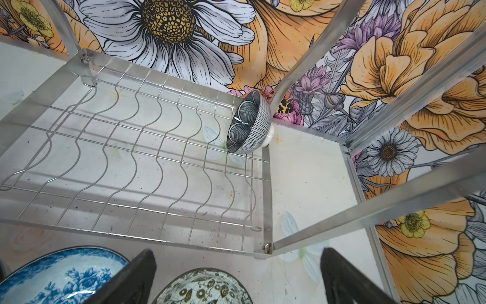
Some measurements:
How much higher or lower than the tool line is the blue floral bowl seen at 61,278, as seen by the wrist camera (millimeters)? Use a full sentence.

Viewed through the wrist-mounted camera, the blue floral bowl seen at 61,278 is displaced vertically from the gripper's boresight by 89 mm down.

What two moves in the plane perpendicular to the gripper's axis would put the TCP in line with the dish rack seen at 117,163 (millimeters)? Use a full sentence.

The in-plane displacement from the gripper axis to the dish rack seen at 117,163 amounts to 202 mm left and 45 mm down.

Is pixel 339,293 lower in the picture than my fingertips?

Yes.

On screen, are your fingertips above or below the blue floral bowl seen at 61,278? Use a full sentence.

The fingertips appear above the blue floral bowl seen at 61,278 in the picture.

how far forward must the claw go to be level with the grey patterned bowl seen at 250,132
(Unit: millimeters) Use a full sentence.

Only counting the approach direction, the grey patterned bowl seen at 250,132 is forward of the fingertip plane by 191 mm.

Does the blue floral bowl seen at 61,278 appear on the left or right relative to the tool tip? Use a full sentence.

The blue floral bowl seen at 61,278 lies to the gripper's left.

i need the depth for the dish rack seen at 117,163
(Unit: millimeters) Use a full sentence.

In camera coordinates, the dish rack seen at 117,163 has a depth of 288 mm.

